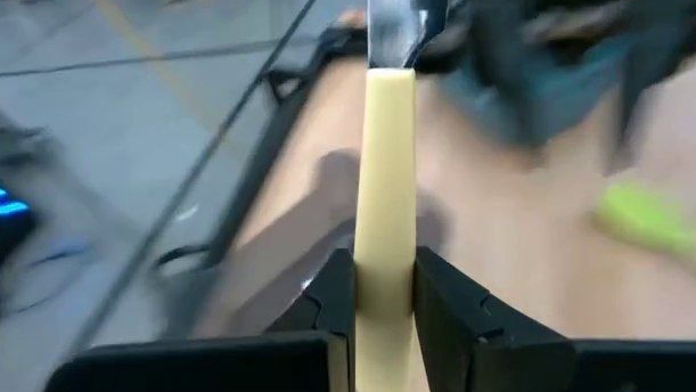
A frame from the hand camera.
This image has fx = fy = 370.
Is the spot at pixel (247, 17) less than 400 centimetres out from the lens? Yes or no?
yes
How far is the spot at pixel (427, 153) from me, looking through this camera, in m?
0.41 metres
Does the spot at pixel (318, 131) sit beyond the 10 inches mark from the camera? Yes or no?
yes
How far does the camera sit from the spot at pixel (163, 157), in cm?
202 centimetres
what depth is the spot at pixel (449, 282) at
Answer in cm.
8 centimetres
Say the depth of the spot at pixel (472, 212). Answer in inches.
14 inches
